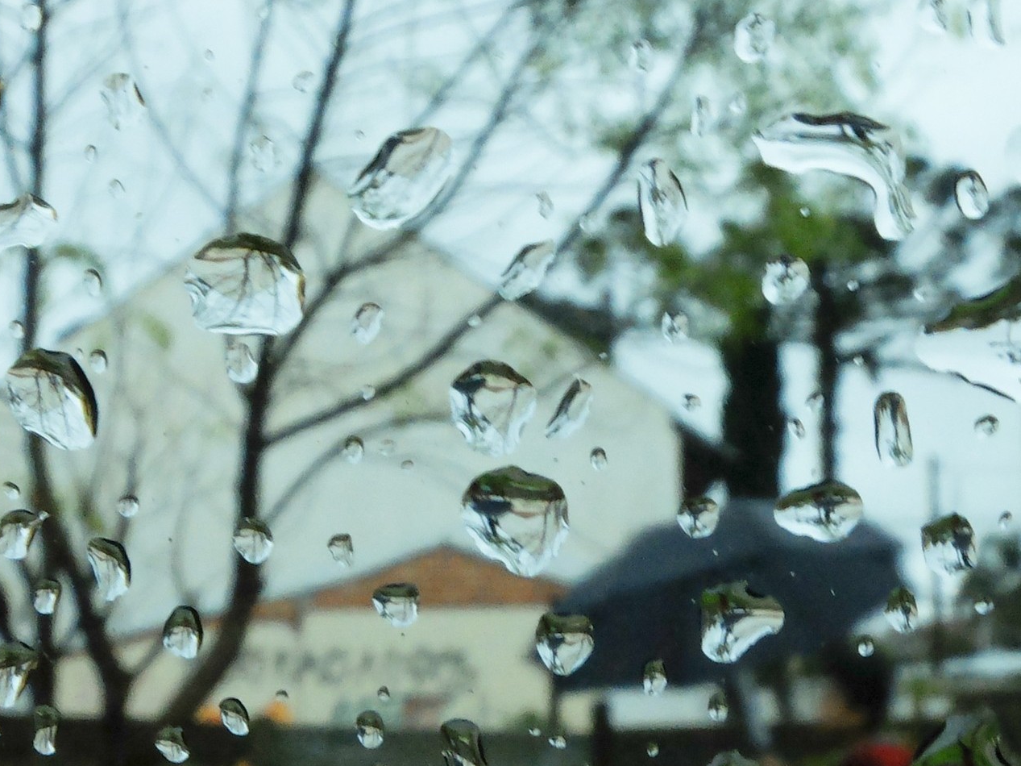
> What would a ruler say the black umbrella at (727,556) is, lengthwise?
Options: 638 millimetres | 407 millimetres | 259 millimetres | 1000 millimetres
1000 millimetres
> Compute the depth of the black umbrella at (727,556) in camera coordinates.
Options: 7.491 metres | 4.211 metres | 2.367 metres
4.211 metres
